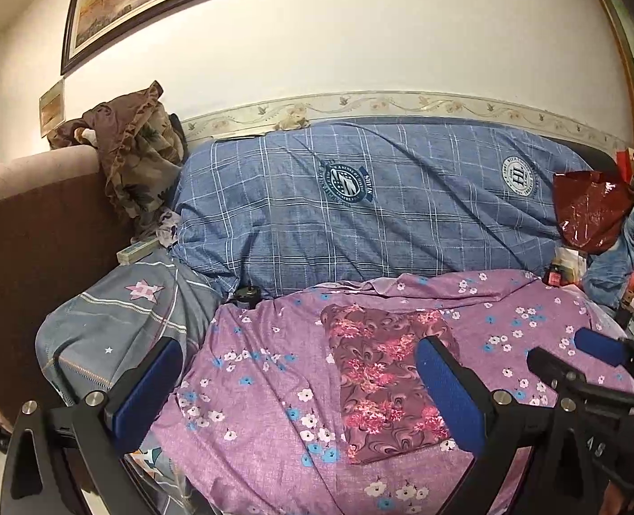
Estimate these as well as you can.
0.7 metres: is the purple flowered sheet at pixel (268, 395) farther than that from the camera?

No

Quick one: the brown cloth at pixel (133, 161) nearer the lens than the grey star-print cushion at pixel (120, 315)?

No

Say the depth of the blue checked cover at pixel (357, 206). Reply in plain English.

Depth: 0.69 metres.

How far is the blue checked cover at pixel (357, 206) from the brown cloth at pixel (133, 161)? Reply in plain English.

Estimated: 0.64 metres.

What is the distance between the camera and point (427, 290)? Reply in plain English.

Roughly 0.63 metres.

What is the distance between the camera and point (317, 492)? Reply in plain English.

Close to 0.26 metres.

